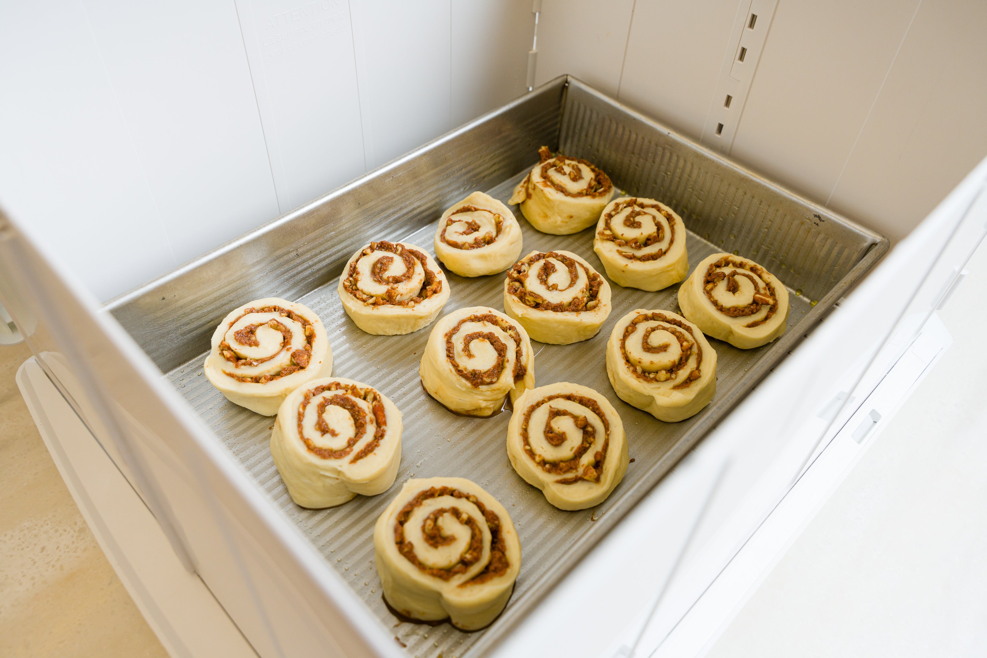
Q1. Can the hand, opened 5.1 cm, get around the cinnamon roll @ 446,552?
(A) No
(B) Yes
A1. A

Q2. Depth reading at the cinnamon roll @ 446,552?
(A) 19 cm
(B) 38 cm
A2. B

